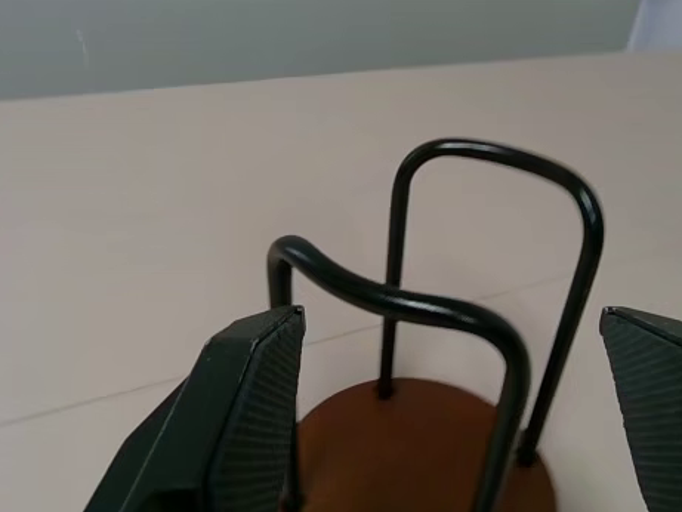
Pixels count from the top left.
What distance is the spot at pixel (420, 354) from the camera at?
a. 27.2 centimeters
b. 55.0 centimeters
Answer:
a
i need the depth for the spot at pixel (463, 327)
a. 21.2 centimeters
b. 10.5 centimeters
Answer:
b
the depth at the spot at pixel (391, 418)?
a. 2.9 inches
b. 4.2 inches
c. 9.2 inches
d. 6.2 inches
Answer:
c
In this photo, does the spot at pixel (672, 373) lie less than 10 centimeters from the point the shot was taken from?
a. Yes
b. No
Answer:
a
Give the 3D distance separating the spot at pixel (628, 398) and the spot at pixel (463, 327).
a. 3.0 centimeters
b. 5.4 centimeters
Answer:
a
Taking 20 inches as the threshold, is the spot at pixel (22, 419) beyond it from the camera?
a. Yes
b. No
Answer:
b
